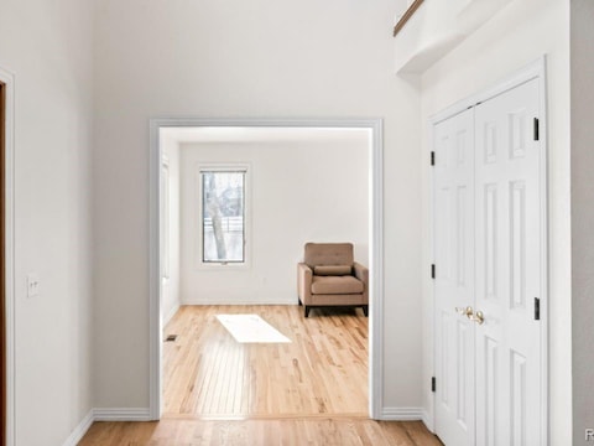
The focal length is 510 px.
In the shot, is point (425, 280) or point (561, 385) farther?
point (425, 280)

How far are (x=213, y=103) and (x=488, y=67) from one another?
5.63ft

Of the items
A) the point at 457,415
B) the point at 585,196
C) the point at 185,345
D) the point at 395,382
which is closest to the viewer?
the point at 585,196

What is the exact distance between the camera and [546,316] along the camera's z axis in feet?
6.80

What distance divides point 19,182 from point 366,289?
5.11 m

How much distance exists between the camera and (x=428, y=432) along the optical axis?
10.9ft

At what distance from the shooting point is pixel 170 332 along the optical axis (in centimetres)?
598

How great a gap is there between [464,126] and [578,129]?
0.94 meters

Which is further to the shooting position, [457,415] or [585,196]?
[457,415]

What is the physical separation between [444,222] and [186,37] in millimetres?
2065

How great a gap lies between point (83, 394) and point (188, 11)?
2590mm

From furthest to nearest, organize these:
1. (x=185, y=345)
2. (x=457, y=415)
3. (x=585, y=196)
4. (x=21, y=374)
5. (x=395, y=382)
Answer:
(x=185, y=345)
(x=395, y=382)
(x=457, y=415)
(x=21, y=374)
(x=585, y=196)

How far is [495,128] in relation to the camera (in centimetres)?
250

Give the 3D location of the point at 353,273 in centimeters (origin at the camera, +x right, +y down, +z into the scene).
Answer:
(78, 70, 724)

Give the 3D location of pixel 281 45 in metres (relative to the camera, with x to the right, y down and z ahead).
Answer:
(-0.11, -1.20, 3.45)

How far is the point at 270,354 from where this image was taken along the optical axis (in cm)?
506

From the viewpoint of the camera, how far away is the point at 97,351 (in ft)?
11.0

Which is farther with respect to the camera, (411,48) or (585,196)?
(411,48)

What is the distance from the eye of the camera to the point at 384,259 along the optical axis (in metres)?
3.49

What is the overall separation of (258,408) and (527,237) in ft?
7.45

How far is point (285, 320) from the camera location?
6.70 m

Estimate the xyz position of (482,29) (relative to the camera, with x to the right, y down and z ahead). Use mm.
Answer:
(920, -966, 2612)

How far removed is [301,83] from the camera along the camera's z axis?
3.45 meters
